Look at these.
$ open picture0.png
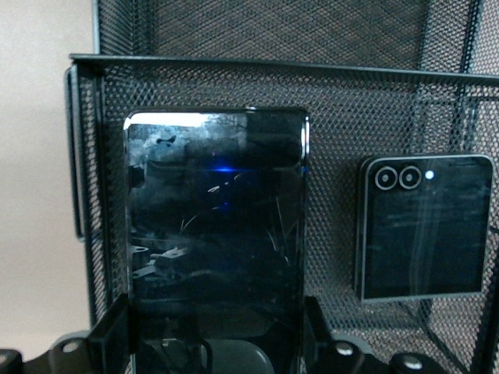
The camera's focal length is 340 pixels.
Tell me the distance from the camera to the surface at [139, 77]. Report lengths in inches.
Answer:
6.5 in
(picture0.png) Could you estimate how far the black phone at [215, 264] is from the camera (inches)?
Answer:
5.4 in
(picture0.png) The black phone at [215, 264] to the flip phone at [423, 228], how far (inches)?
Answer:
4.7 in
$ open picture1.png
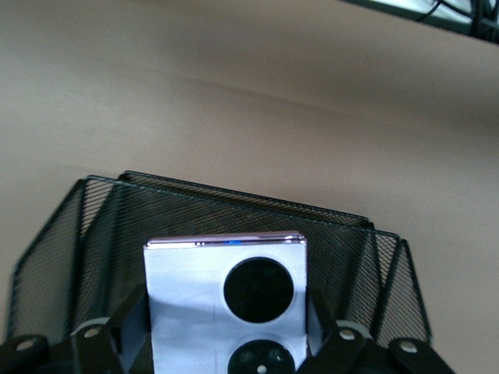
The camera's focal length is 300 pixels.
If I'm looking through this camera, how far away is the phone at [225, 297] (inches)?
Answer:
5.4 in
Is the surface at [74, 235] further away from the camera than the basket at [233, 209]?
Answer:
no
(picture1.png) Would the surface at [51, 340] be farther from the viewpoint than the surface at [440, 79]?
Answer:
no
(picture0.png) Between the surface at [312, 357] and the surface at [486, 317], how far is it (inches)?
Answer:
6.8 in
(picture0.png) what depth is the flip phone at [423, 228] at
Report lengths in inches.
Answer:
7.4 in
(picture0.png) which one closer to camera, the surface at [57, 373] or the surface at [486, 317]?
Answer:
the surface at [57, 373]
